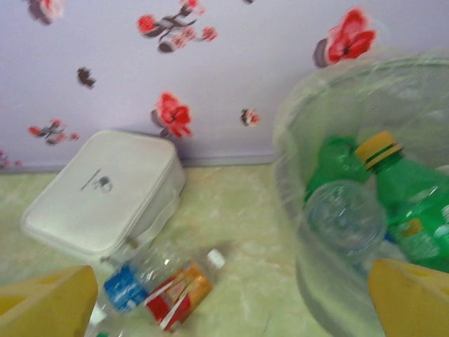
In image terms, is the needed movement of the yellow cap at column 384, row 140 to the left or to the right to align it with the gripper?

left

Which direction, right or left, takes the gripper farther from the green bottle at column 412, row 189?

left

Hey, if I nudge the gripper 5 centimeters forward, are the fingertips going to end up past the green bottle?

No

